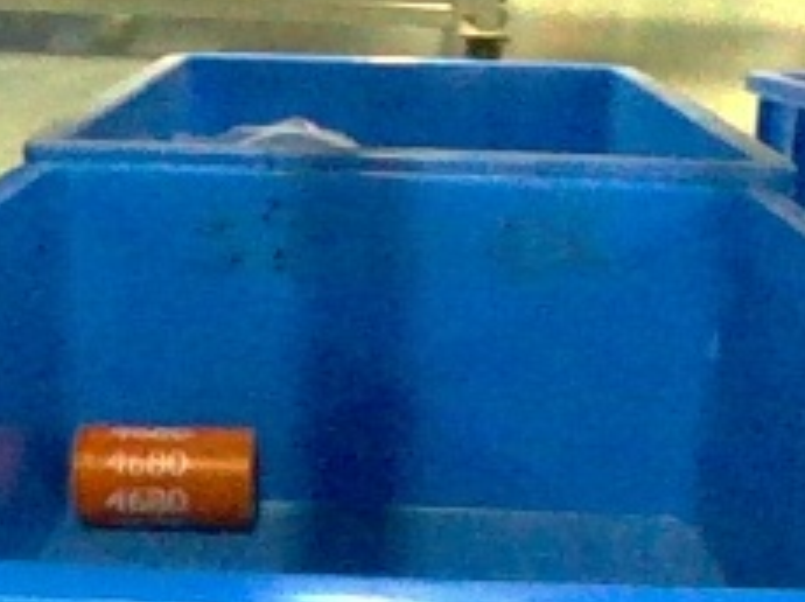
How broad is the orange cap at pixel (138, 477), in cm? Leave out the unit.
4.3
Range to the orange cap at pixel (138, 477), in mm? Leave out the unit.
607
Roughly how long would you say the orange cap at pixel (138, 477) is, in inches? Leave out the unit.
3.1
